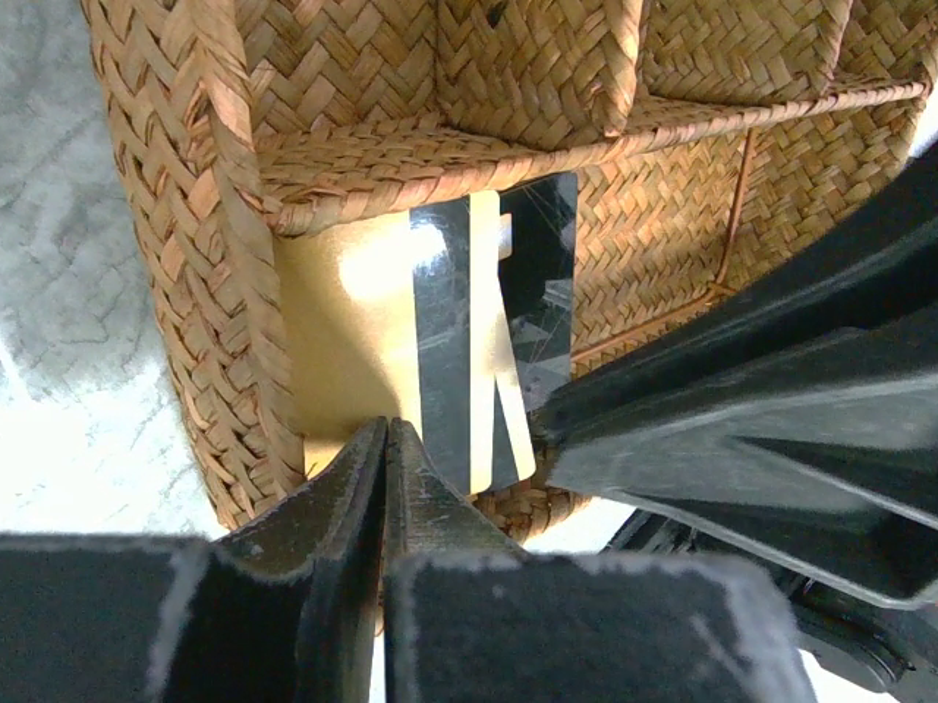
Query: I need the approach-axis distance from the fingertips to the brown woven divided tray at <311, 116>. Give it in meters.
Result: Something like 0.058 meters.
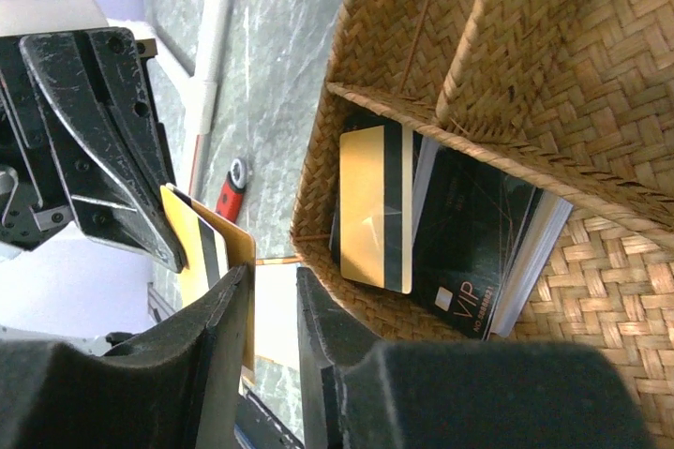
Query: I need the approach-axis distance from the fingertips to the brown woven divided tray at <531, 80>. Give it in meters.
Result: Something like 0.080 meters.
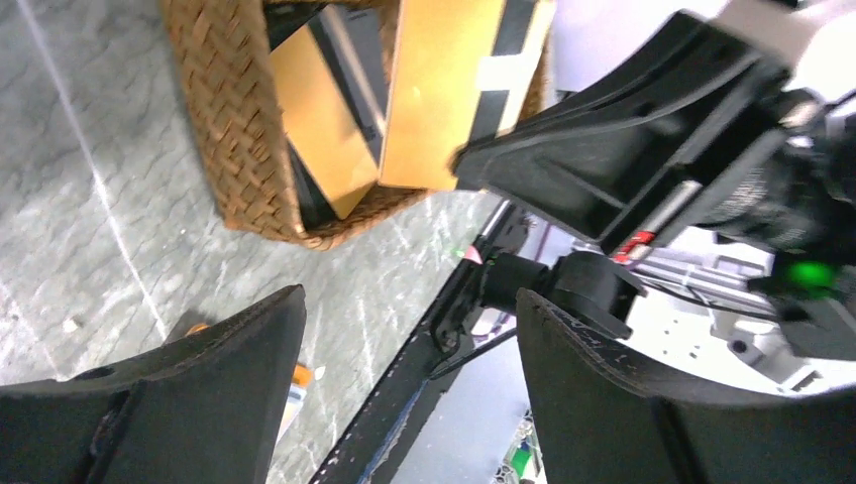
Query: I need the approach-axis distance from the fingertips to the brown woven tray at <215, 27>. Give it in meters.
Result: Something like 0.072 meters.
